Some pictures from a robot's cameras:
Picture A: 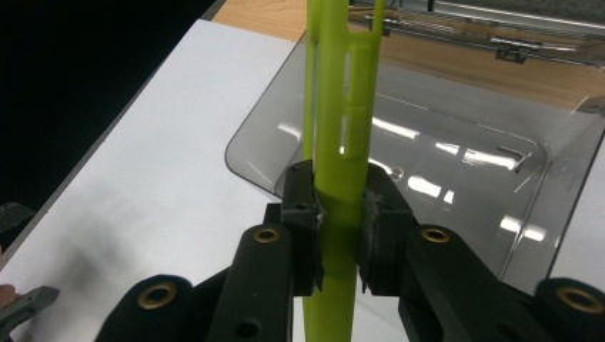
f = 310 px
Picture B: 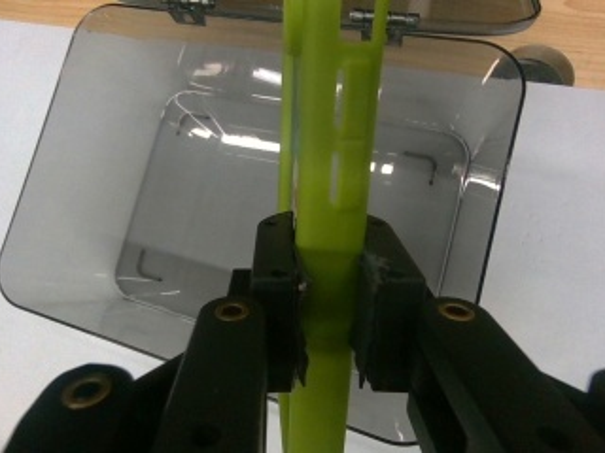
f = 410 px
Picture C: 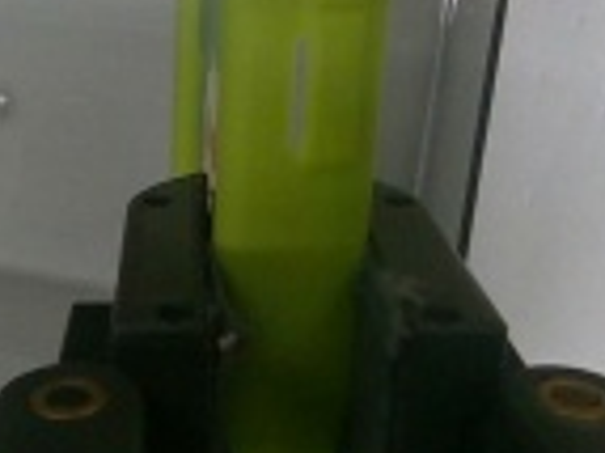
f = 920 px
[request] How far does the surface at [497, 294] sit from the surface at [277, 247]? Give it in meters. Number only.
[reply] 0.158
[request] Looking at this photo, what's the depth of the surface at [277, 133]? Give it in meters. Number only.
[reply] 0.081
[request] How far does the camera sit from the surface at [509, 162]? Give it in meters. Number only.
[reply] 0.235
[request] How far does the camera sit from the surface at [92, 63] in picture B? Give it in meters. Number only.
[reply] 0.233
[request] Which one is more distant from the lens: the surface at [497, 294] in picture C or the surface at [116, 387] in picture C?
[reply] surface at [497, 294] in picture C
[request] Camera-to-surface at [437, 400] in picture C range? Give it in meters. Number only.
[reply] 0.078
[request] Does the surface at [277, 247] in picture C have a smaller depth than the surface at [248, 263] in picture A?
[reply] no
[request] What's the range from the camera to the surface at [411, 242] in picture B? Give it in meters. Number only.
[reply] 0.267
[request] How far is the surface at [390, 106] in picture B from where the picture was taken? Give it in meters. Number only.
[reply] 0.282
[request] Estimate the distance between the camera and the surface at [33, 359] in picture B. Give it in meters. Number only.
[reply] 0.303
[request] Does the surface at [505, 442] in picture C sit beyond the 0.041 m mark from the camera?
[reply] yes
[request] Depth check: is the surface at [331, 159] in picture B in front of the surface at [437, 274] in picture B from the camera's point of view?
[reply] yes
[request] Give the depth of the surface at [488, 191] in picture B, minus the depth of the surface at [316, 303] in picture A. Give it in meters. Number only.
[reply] 0.093
